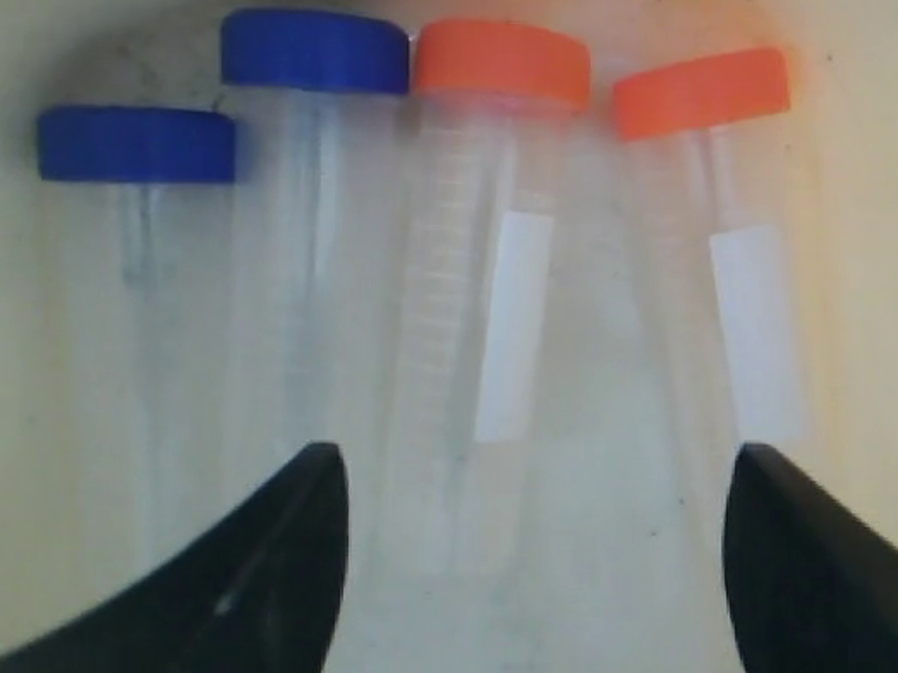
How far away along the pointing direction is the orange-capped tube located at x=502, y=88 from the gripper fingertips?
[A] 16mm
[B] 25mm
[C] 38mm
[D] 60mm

D

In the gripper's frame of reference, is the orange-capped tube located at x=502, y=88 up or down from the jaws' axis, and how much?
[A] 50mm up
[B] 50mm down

A

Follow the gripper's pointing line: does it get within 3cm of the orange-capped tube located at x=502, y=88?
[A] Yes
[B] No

B

